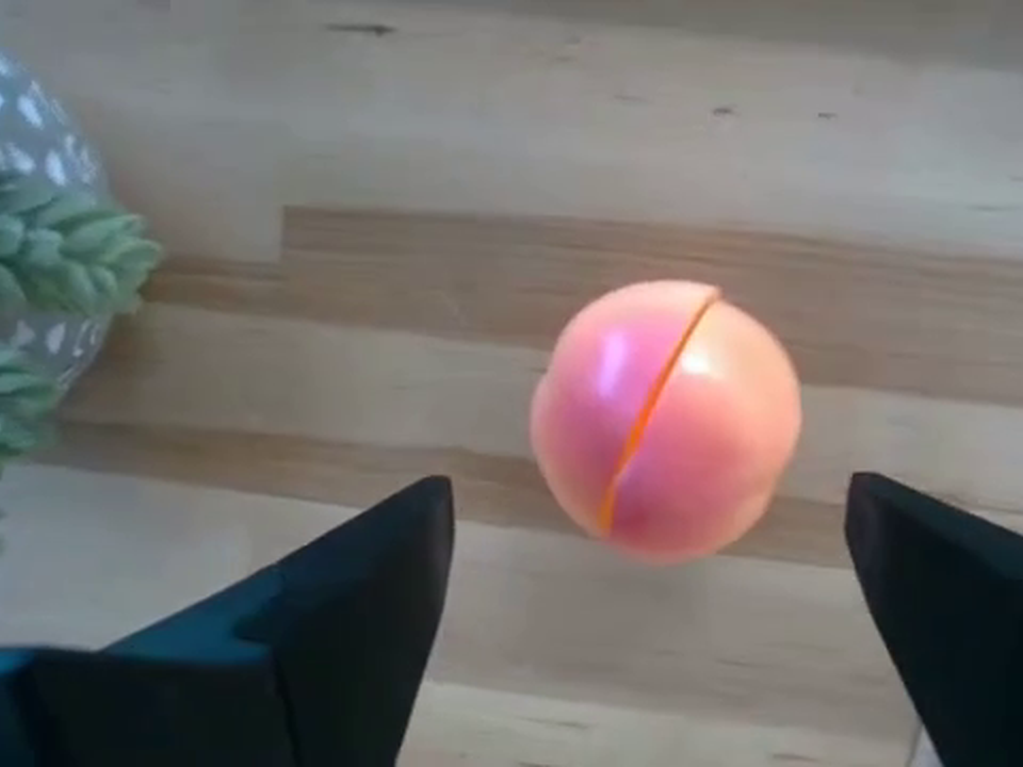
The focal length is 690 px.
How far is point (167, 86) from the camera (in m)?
0.158
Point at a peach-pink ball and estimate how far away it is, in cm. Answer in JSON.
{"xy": [668, 397], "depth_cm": 12.2}
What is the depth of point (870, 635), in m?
0.173
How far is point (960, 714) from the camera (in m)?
0.079
